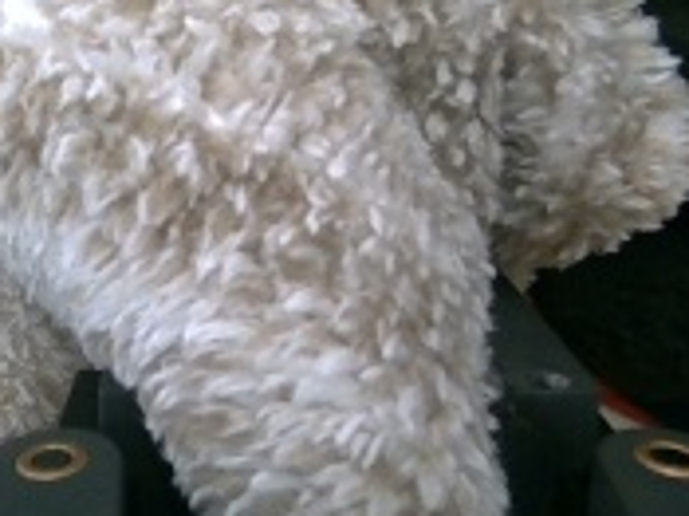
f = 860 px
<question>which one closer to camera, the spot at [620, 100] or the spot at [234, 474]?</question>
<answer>spot at [234, 474]</answer>
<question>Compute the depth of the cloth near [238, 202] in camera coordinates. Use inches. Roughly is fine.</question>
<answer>3</answer>
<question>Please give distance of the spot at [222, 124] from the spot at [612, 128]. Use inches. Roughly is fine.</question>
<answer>2</answer>
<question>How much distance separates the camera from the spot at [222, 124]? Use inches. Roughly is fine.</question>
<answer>3</answer>
